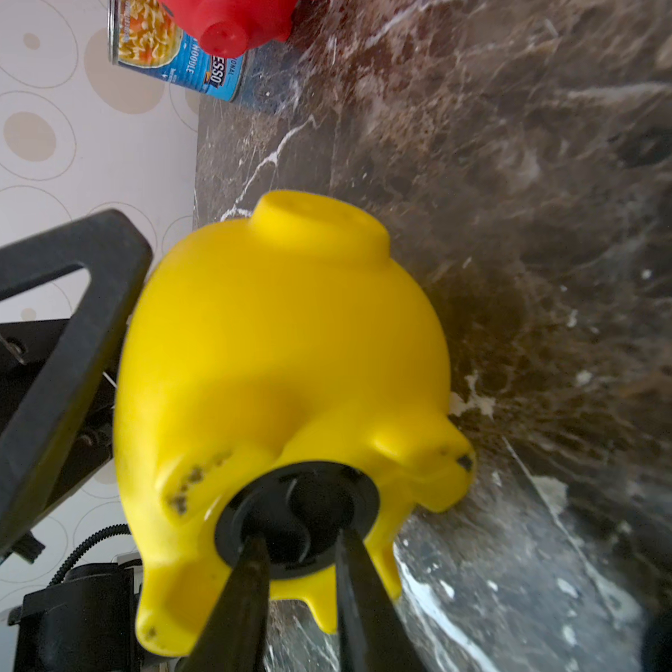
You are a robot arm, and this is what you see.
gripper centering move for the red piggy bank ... Left by 4.1 centimeters and up by 13.7 centimeters.
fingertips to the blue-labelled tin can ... 38.1 centimeters.
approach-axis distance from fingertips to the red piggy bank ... 19.2 centimeters.
